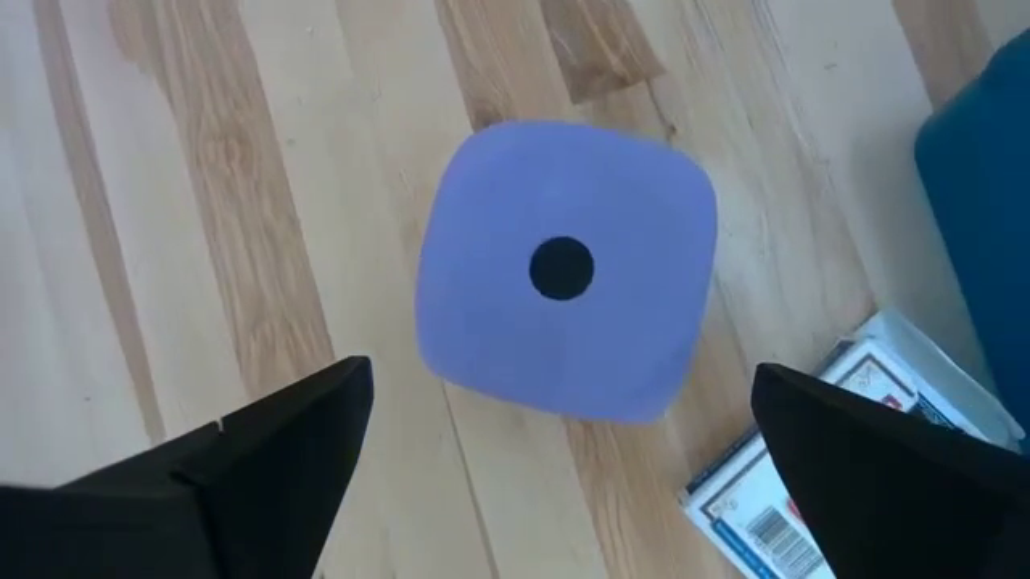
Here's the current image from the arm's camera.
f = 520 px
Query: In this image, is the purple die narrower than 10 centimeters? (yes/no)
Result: yes
